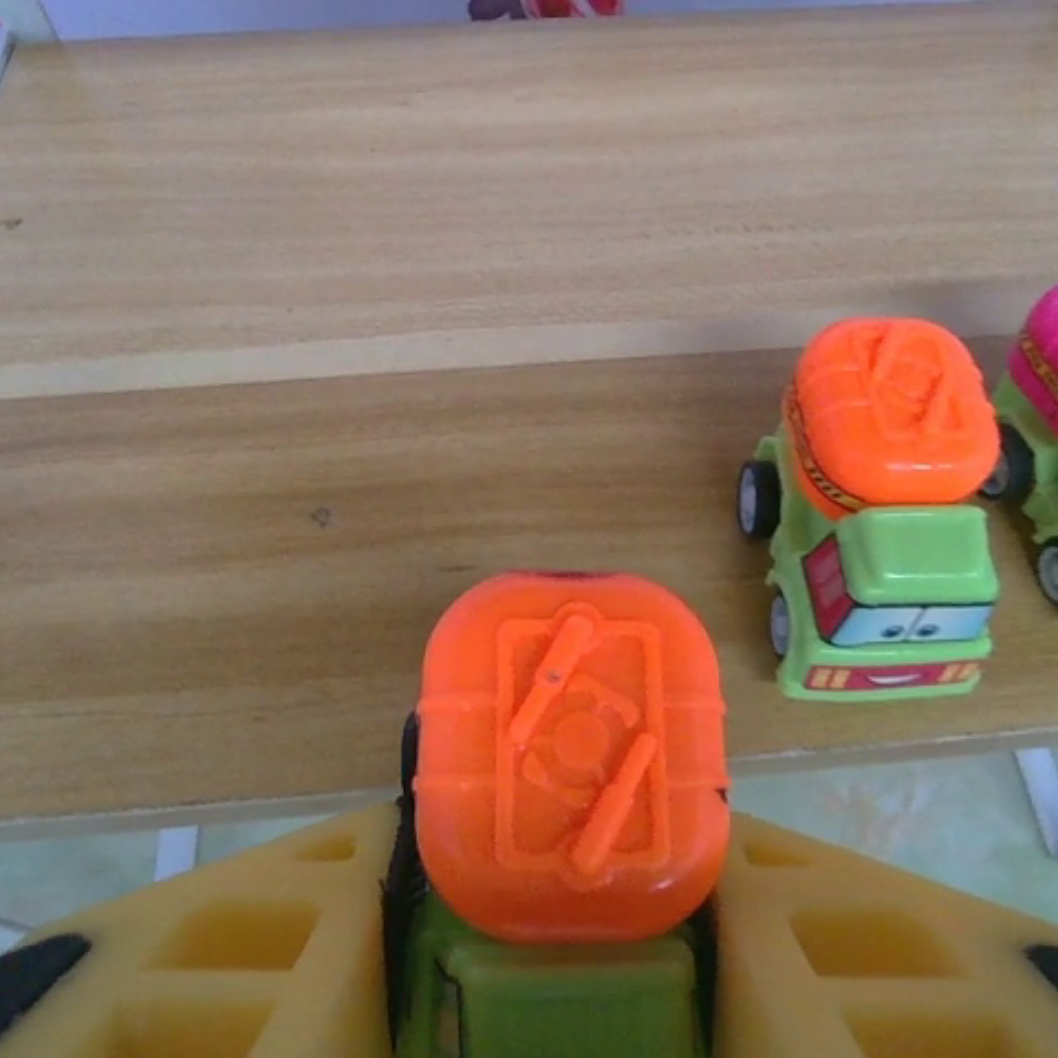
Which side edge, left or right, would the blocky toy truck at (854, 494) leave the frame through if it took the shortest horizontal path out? Right.
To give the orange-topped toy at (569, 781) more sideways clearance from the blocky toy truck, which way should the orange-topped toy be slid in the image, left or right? Left.
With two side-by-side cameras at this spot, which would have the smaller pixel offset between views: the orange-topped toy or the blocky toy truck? The blocky toy truck.
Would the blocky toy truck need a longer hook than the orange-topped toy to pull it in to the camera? Yes.
